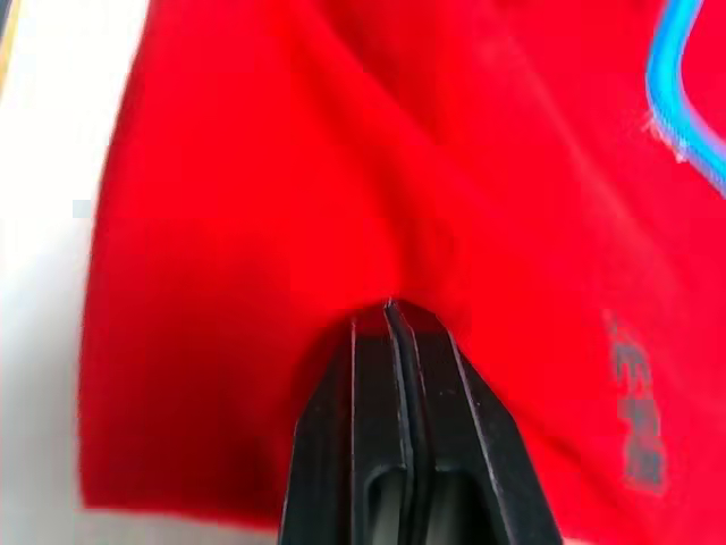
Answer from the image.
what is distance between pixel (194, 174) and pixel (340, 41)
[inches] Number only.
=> 1.7
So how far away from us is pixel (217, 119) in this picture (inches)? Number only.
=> 3.5
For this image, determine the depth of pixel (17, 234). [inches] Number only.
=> 3.2
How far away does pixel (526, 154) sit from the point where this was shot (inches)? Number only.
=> 4.1
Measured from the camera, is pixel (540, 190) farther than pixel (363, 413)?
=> Yep.
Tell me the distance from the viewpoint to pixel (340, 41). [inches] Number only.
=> 3.8
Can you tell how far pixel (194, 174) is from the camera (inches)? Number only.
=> 3.4
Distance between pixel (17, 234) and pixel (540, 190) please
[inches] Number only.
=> 4.3
